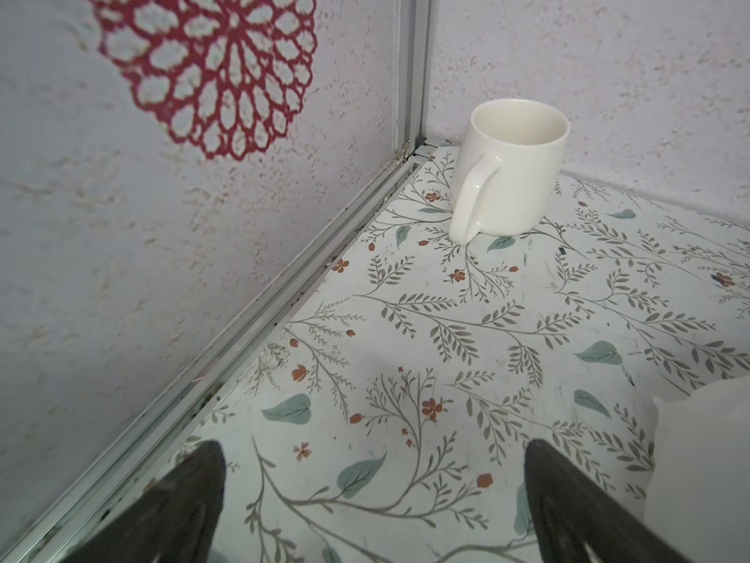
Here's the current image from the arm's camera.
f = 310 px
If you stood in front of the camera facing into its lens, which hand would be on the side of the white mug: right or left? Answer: left
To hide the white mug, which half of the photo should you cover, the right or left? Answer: right
